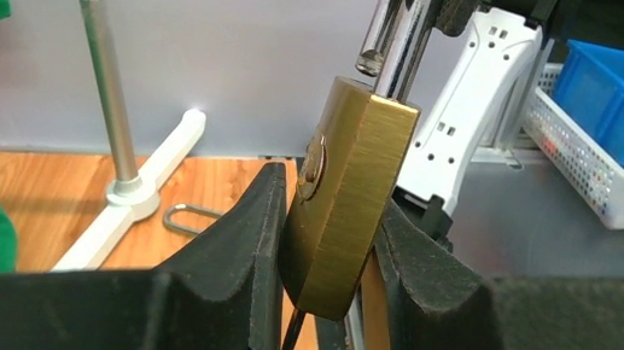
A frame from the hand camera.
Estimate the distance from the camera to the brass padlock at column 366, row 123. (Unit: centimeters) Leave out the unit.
9.6
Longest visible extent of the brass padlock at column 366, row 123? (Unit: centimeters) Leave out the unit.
4.5
